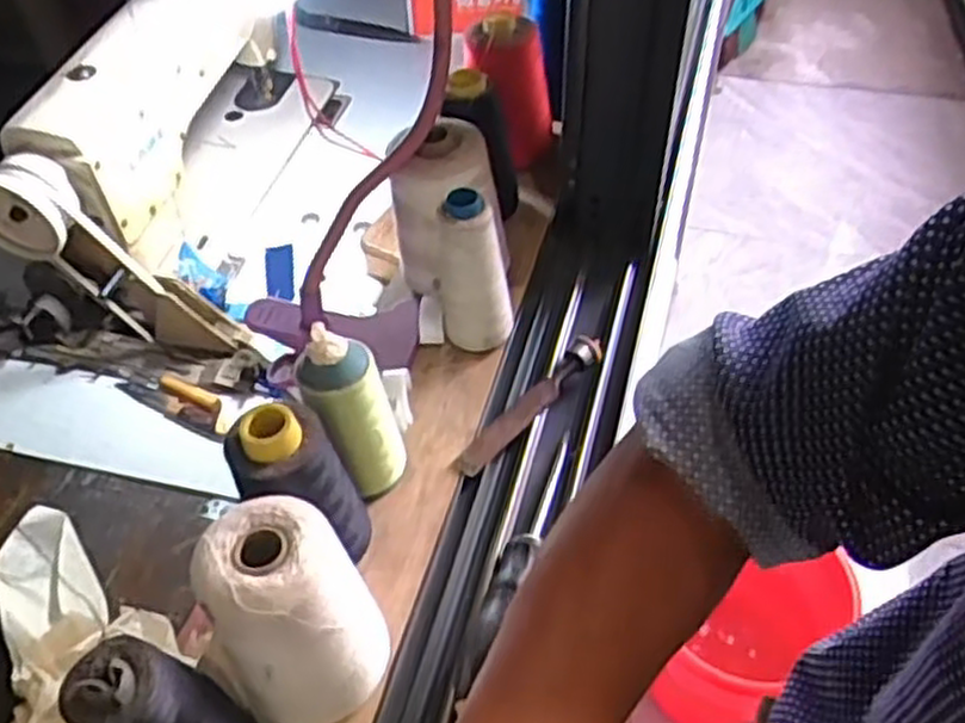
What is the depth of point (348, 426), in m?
0.473
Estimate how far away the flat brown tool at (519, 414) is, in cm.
56.1
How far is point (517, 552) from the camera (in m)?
0.469
